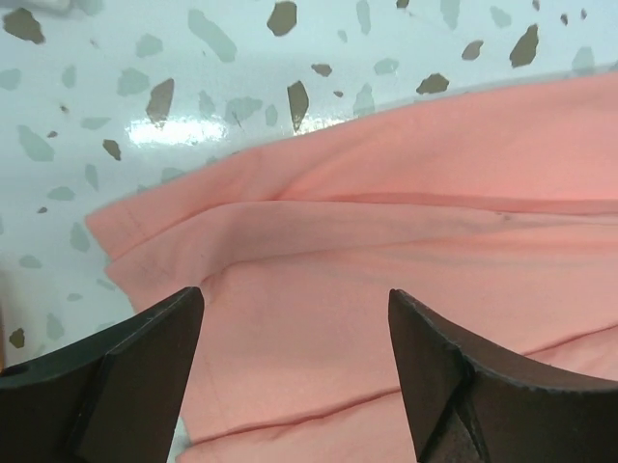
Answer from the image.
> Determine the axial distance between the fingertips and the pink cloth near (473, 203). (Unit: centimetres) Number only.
8.6
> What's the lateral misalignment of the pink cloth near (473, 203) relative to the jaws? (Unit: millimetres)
right: 106
